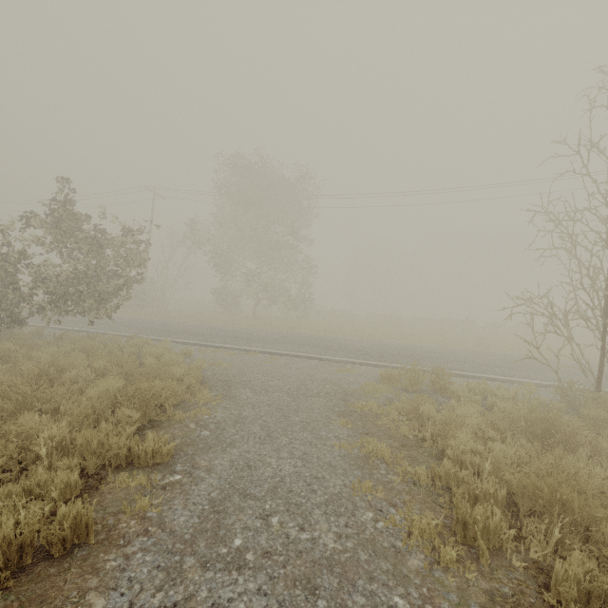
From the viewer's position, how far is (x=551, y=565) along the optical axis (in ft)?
9.87

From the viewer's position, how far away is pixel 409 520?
3.52m

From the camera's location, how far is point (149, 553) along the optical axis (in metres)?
2.85

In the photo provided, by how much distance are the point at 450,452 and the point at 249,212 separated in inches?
858

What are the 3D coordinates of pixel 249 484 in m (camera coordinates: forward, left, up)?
(3.98, 0.72, -2.37)

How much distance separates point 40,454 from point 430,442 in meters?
5.88

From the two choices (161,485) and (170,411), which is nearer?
(161,485)

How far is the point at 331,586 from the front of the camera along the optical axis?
2633 mm

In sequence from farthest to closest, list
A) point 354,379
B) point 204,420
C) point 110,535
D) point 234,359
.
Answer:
point 234,359
point 354,379
point 204,420
point 110,535

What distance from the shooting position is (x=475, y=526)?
9.87ft

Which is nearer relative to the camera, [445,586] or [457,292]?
[445,586]

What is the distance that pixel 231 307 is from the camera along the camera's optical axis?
97.3 ft

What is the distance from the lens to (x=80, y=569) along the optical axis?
8.65ft

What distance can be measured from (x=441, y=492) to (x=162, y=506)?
349 cm

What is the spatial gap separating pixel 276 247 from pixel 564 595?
22.4 meters

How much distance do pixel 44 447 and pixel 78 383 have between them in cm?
304

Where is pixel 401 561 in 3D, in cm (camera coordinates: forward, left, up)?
(294, -94, -249)

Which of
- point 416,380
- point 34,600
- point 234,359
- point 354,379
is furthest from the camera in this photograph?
point 234,359

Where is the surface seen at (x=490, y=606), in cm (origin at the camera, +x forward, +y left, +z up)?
(255, -157, -254)

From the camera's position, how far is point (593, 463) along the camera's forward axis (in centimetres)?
461

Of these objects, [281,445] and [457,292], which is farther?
[457,292]
